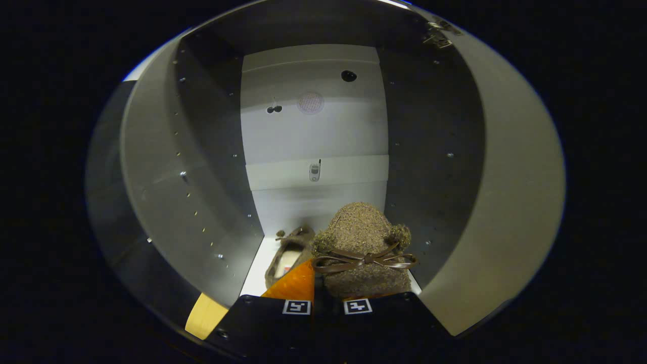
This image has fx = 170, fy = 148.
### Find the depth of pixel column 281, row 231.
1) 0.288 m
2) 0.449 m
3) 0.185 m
2) 0.449 m

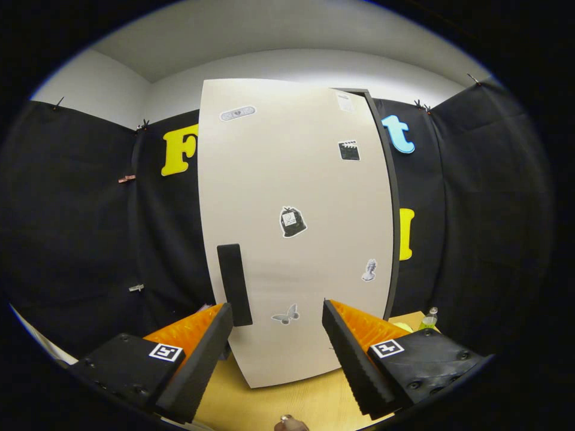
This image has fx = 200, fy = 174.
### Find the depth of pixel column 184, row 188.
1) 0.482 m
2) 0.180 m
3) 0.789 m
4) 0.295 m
3) 0.789 m

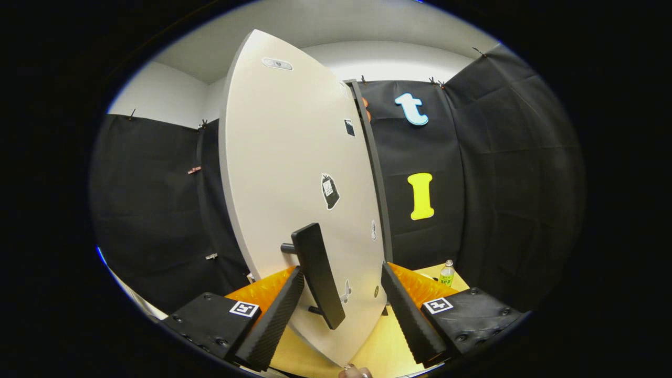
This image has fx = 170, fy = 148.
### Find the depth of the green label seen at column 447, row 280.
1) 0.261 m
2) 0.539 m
2) 0.539 m

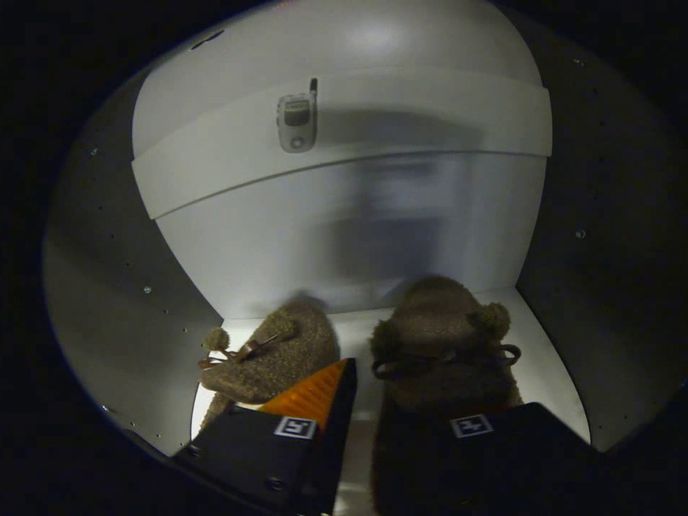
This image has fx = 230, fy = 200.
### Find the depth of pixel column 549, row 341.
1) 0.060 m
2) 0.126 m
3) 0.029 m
2) 0.126 m

